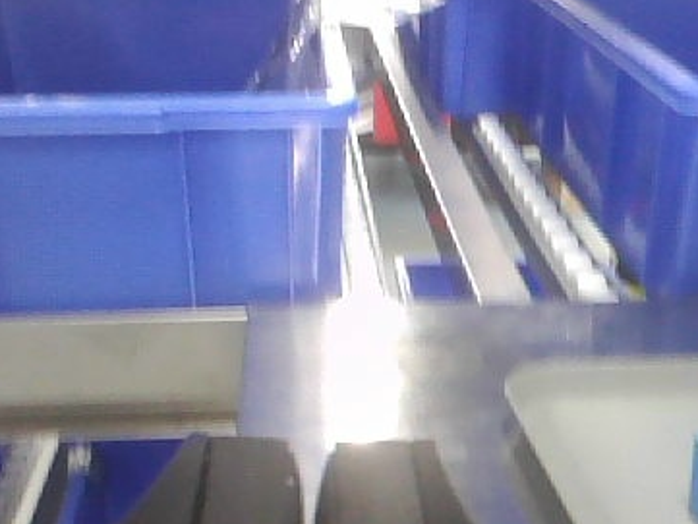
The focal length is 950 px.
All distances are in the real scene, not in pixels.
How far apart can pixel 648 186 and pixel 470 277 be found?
0.446 feet

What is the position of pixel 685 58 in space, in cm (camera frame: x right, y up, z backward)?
(35.3, 21.4, -104.8)

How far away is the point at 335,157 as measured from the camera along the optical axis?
23.73 inches

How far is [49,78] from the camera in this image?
3.264 ft

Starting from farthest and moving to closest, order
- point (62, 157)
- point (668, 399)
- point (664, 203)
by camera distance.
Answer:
point (664, 203), point (62, 157), point (668, 399)

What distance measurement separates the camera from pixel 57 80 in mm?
996

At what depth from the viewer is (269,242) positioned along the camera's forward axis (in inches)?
24.37

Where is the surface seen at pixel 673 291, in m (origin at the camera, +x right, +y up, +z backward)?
(0.217, -0.020, -0.660)

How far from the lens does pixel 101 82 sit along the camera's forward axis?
1001 millimetres

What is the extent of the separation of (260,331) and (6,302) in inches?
7.12

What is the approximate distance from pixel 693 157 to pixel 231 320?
1.016 feet

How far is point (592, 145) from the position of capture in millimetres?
804

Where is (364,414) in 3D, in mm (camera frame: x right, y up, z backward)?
(8, -77, -479)

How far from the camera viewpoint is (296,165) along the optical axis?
595mm

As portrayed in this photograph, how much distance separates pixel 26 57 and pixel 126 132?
1.591 ft

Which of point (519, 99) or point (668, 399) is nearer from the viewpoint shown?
point (668, 399)

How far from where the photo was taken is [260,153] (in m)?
0.59

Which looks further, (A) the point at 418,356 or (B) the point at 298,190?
(B) the point at 298,190

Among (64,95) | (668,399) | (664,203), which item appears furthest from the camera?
(64,95)

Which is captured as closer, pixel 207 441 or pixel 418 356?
pixel 207 441

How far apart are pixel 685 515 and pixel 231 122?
32.8 cm

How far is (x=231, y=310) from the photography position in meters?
0.64

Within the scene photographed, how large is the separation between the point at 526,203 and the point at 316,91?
27.1 centimetres
